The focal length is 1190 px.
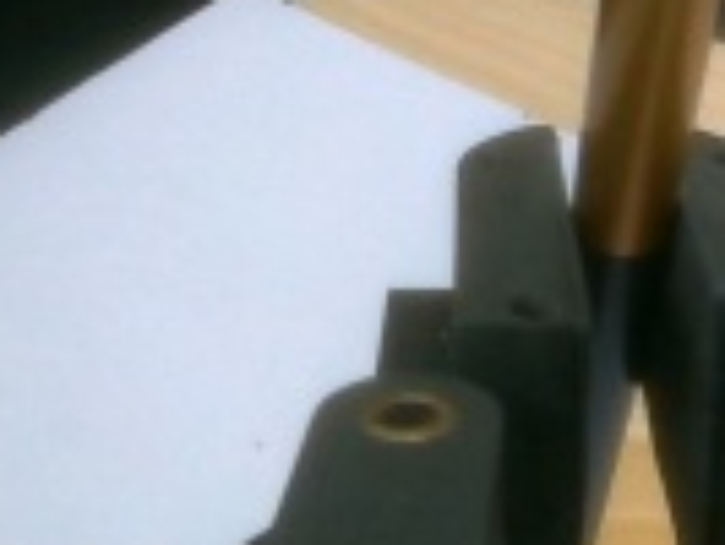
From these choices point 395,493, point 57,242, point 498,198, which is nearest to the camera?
point 395,493

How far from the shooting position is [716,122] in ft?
1.511

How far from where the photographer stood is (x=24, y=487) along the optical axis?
0.391 m

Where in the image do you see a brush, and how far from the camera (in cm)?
(662, 79), 8.3 cm

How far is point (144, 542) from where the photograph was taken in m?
0.364

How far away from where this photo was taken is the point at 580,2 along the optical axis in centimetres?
54.6

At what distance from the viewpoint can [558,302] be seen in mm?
79

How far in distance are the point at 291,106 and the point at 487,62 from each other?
9.2 centimetres

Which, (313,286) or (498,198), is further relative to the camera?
(313,286)

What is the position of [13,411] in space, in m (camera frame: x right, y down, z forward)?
(-0.114, 0.045, 0.416)

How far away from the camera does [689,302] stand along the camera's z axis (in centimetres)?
8.4

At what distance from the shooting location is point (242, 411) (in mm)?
391

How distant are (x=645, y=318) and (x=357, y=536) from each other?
4.2 centimetres

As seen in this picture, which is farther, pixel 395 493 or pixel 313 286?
pixel 313 286

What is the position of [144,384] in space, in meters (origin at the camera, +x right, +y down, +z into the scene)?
(-0.071, 0.036, 0.410)

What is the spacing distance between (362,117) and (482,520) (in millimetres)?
435

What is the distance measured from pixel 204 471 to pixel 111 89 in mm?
233

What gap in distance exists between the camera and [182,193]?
481mm
